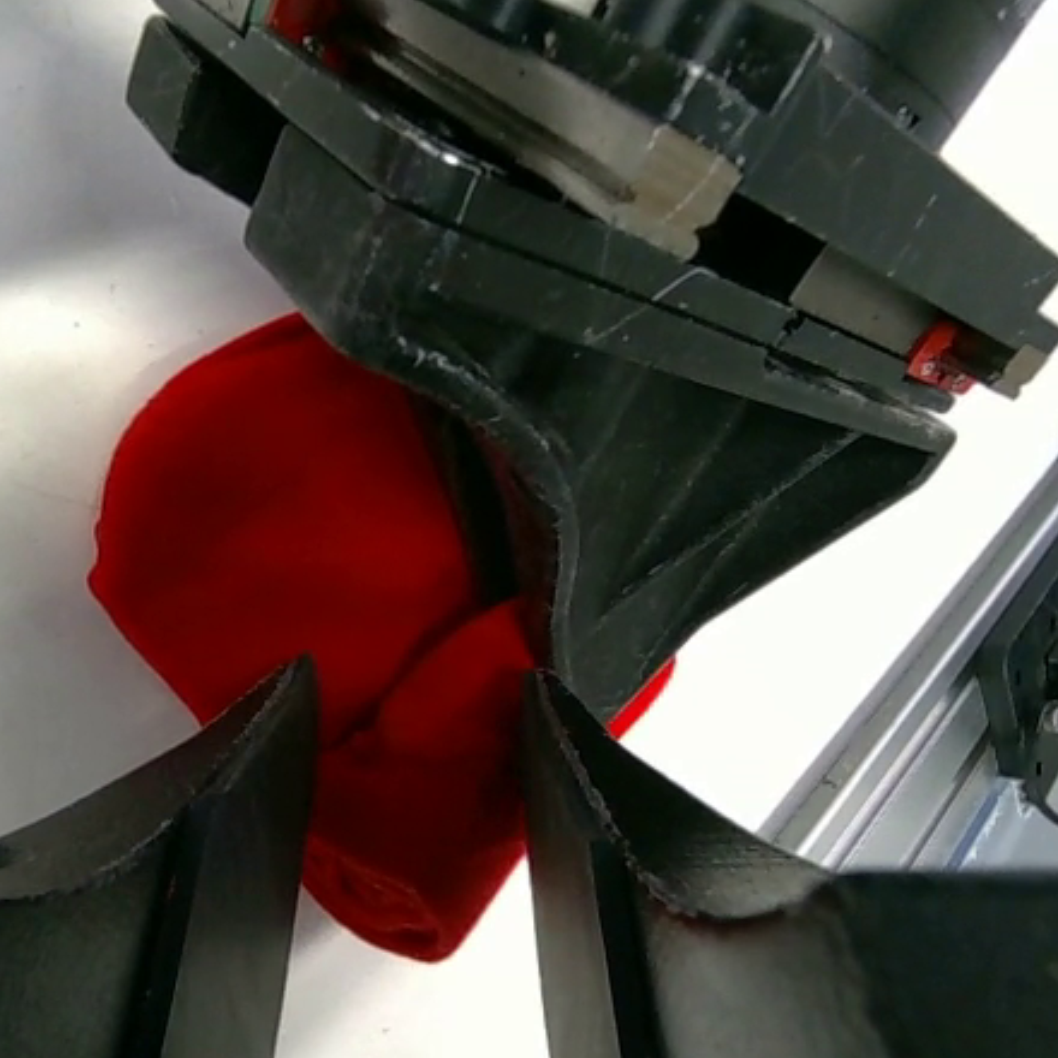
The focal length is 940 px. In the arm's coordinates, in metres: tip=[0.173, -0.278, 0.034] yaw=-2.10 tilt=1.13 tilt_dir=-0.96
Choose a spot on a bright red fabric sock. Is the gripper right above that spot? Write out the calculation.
Bright red fabric sock: at (277, 525)
Where the gripper would land: (390, 684)
Offset right in the picture ≈ -0.017 m
Offset up in the picture ≈ 0.025 m
Picture right, in the arm's axes = (cos(yaw), sin(yaw)) = (cos(-2.10), sin(-2.10)) = (-0.505, -0.863)
Picture up, in the arm's axes = (-sin(yaw), cos(yaw)) = (0.863, -0.505)
Move = offset right * picture right + offset up * picture up = -0.017 * (-0.505, -0.863) + 0.025 * (0.863, -0.505) = (0.030, 0.002) m
New position = tip + move = (0.173, -0.278) + (0.030, 0.002) = (0.203, -0.276) m
Length of the move = sqrt(0.030^2 + 0.002^2) = 0.030 m
Lined up (within 0.02 m)? 0.030 >= 0.02, so no
